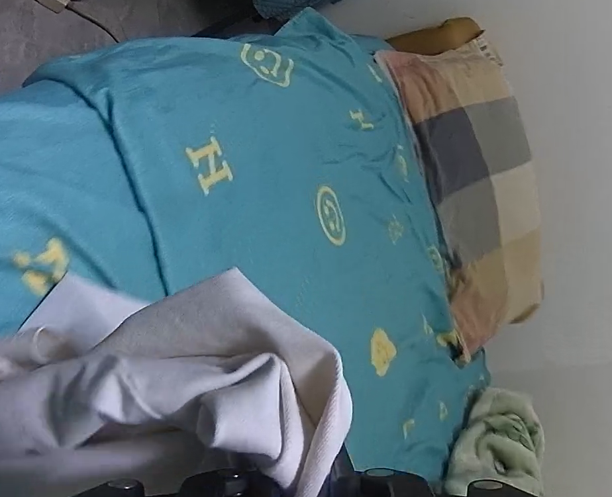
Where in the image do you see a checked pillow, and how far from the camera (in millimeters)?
(480, 170), 1069 millimeters

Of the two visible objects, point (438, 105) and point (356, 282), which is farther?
point (438, 105)

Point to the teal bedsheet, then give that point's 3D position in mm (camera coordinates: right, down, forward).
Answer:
[275, 150], at (-33, -106, 526)

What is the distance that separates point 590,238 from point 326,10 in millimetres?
1018

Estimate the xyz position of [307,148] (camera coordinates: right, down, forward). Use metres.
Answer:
(0.002, -0.122, 0.594)

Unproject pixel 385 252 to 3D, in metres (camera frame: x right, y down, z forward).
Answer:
(0.121, 0.005, 0.756)

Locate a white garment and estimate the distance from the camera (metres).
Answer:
(142, 395), 0.125 metres

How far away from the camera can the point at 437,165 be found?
3.327ft

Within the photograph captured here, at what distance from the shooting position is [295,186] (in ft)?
1.810

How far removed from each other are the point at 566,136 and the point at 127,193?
49.53 inches

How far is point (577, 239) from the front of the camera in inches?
51.97

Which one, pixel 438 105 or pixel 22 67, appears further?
pixel 438 105

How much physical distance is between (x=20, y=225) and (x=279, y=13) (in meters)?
0.876

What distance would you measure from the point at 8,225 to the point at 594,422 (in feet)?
5.046

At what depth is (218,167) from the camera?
0.436 m

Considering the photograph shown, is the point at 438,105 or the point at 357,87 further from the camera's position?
the point at 438,105

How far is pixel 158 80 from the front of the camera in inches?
16.08

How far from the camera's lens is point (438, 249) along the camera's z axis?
1023 millimetres

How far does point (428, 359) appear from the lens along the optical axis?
2.941ft

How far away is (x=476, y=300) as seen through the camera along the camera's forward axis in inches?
43.86
